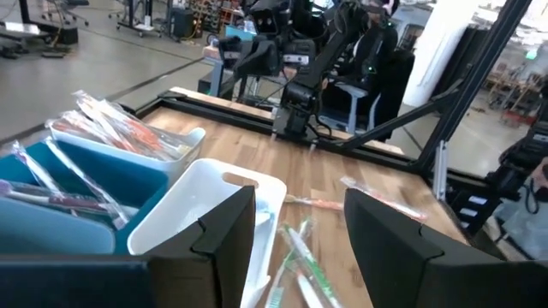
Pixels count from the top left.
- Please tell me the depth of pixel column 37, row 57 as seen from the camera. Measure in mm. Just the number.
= 3173
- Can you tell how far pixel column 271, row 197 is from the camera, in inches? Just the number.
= 16.0
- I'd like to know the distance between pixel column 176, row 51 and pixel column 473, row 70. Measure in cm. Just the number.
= 508.4
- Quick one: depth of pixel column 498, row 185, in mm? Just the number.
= 768
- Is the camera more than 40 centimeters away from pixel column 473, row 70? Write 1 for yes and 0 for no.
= 1
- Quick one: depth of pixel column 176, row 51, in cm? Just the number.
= 489.7
